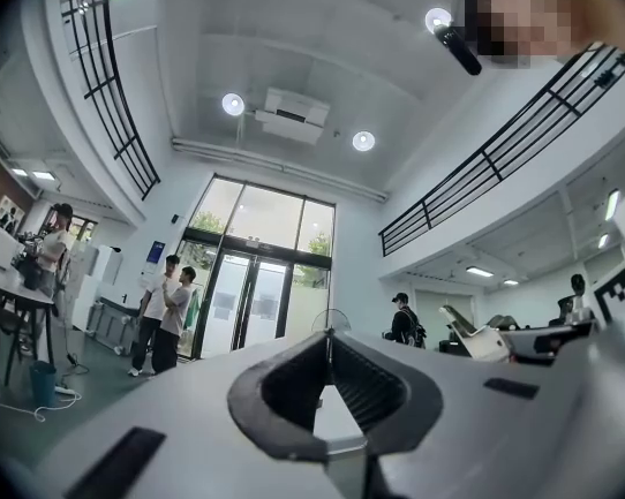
Input: quick check: the spot at (291, 219) or the spot at (206, 323) closer to cam?
Output: the spot at (206, 323)
Input: What's the depth to the spot at (264, 309) (feet)? Roughly is fine.
Output: 12 feet
Input: I want to know how far the spot at (313, 166) is from the camera. Give it in feet. Roughly is fine.
Output: 16 feet
Input: The spot at (407, 111) is how far from the camera (feet)? Roughly is fine.
Output: 11 feet
Input: Judging from the image, how far is the spot at (291, 219) from the spot at (313, 166) (feet)? Roughly is fine.
Output: 6 feet
Input: Compute the depth of the spot at (307, 183) in camera coordinates. Give it in feet. Roughly is fine.
Output: 16 feet
Input: Has the spot at (349, 197) got more than 40 feet of space between it and the camera? True or false?
Output: false
